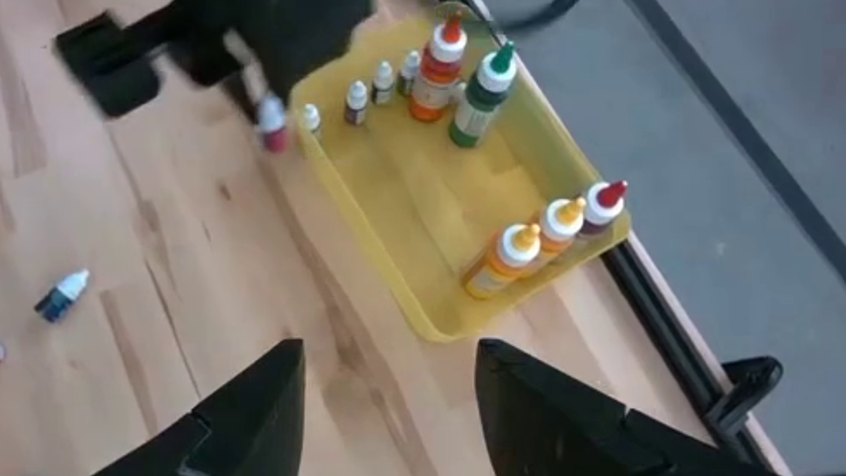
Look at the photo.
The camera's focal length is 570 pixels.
- In tool terms, how much left/right and up/down until the tool tip points at the green-capped bottle at column 492, row 80, in inches? A rough figure will do.
- Slide 4 inches to the right and 2 inches up.
- Along the direction of approach, how far does the white cap at column 357, row 92 lie ahead of the tips, in inches? A rough figure will do.
- 16 inches forward.
- how about the white cap at column 357, row 92, up or down from the tool axis in the gripper cam?
- The answer is up.
- With a tolerance of 2 inches, is the gripper pointed at the yellow tray at column 429, row 196?
- no
- Estimate the distance from the fingertips to the red cap at column 611, row 192. Measure in inches. A rough figure will do.
- The red cap at column 611, row 192 is 14 inches away.
- How deep is the green-capped bottle at column 492, row 80 relative to the fingertips, in the gripper's pointing direction, in inches? A rough figure will do.
- About 14 inches.
